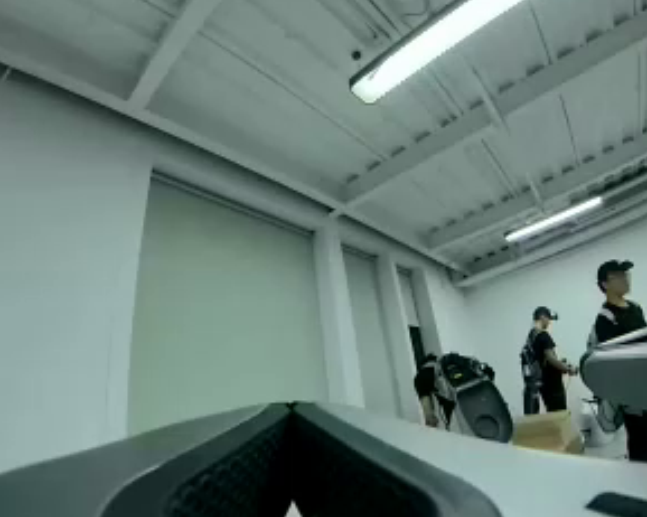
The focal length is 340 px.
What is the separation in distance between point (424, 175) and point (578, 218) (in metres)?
2.815

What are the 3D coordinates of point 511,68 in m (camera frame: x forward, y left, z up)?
(1.900, -1.266, 1.235)

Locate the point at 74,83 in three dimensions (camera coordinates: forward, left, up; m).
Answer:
(1.311, 1.242, 0.872)

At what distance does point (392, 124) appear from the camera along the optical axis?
229.9 cm

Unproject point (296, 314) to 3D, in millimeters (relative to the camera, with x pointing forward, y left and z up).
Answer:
(2529, 200, -425)

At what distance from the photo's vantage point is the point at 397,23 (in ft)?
4.999

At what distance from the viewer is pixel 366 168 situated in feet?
9.039

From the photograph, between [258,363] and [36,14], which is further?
[258,363]

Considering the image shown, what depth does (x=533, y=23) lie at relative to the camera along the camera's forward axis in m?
1.579

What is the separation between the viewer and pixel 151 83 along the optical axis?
146.0 cm

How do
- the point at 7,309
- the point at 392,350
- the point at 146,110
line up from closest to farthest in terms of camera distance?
the point at 7,309, the point at 146,110, the point at 392,350

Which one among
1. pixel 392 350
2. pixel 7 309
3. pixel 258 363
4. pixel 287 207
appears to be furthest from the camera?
pixel 392 350

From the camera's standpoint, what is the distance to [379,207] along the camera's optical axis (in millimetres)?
3399

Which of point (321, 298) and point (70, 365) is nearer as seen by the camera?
point (70, 365)

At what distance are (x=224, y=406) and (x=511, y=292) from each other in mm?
4524

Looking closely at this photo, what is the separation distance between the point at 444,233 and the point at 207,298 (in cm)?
318.1

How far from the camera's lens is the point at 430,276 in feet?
14.673

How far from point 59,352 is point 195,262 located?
96.2 cm

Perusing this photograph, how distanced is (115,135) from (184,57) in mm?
583

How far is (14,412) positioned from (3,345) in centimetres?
25.8

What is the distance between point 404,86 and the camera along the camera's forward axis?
1985 millimetres

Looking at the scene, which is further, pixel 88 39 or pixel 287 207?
pixel 287 207

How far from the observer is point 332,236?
9.806 feet
